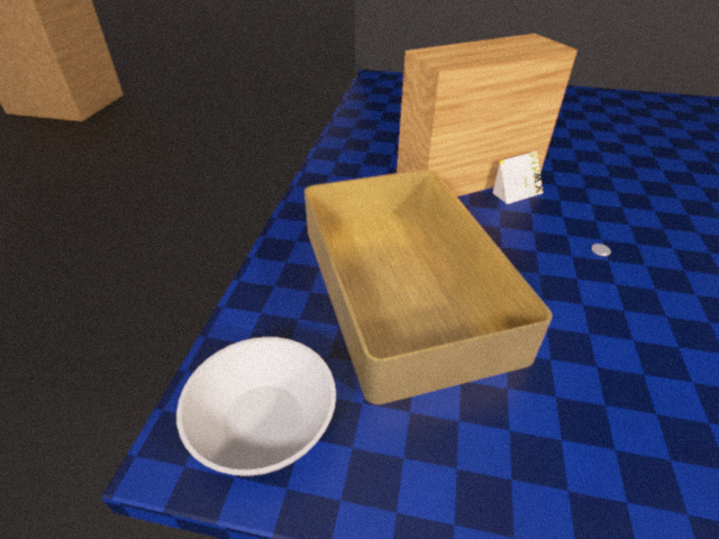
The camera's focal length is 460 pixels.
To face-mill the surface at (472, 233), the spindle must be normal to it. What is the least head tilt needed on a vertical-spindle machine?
roughly 90°
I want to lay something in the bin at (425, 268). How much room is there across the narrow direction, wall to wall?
roughly 148 mm
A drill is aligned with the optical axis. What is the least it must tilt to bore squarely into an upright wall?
roughly 42°
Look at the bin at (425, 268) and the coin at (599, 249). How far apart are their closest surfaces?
roughly 143 mm
